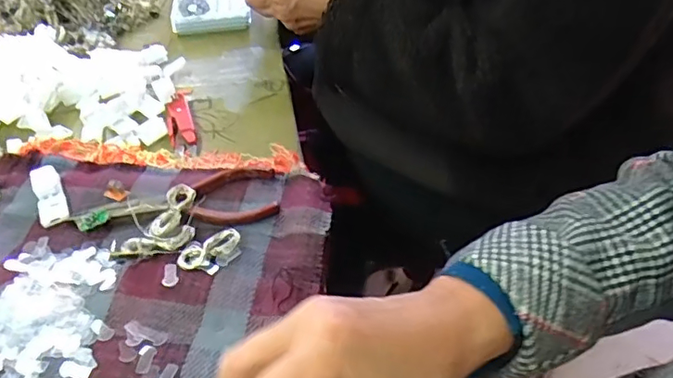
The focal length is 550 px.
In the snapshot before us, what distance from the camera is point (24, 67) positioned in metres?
0.561

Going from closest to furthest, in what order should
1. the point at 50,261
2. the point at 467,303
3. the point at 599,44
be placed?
1. the point at 467,303
2. the point at 50,261
3. the point at 599,44

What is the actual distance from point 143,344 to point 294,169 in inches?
6.98

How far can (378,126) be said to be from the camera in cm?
60.9

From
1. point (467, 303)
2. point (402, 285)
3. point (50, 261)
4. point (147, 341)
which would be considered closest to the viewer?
point (467, 303)

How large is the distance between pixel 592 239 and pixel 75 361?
311 millimetres

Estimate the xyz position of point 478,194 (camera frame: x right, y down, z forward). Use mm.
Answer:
(152, 5, 587)

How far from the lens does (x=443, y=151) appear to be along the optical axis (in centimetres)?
56.5

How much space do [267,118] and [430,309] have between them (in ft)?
1.007

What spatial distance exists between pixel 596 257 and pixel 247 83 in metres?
0.390

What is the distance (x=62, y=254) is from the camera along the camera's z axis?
0.387 metres

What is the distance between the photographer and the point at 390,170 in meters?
0.627

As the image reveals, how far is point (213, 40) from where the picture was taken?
0.682 meters

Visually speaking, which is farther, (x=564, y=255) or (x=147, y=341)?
(x=147, y=341)

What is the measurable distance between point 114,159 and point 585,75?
16.43 inches

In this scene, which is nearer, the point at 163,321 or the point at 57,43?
the point at 163,321

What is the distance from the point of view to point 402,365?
25.7cm

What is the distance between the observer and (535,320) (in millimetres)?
283

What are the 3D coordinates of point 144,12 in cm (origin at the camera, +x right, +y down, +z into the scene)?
(-23.9, -22.0, 68.5)

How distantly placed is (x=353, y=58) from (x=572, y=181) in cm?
25.6

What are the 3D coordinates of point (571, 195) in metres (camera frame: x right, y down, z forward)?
(0.153, 0.005, 0.358)

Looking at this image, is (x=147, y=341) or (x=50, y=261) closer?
(x=147, y=341)

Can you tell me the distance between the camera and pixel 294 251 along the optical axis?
1.256 ft
